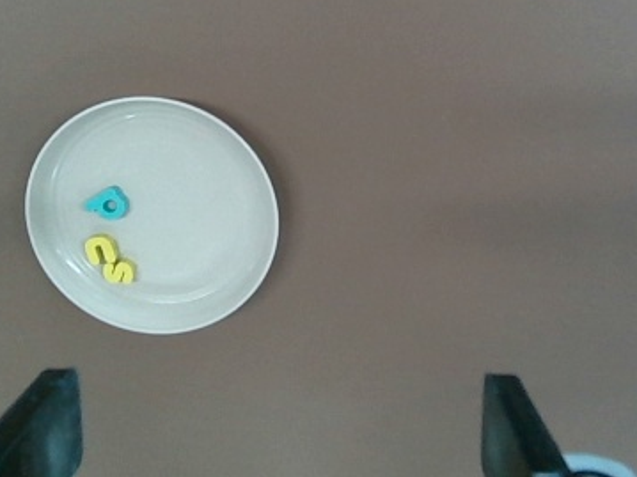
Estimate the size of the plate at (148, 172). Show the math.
Physical span ≈ 19.7 cm
Edge pixels: (25, 215), (277, 215)
Apparent span = 277 − 25 = 252 px
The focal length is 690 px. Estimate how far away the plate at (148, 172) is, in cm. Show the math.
Depth = focal length × physical span ÷ apparent span = 690 × 19.7 ÷ 252 = 53.9 cm
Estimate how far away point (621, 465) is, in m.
0.621
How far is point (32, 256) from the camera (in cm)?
57.2
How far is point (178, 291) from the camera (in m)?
0.574
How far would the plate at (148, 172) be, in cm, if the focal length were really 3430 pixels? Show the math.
Depth = focal length × physical span ÷ apparent span = 3430 × 19.7 ÷ 252 = 268.1 cm
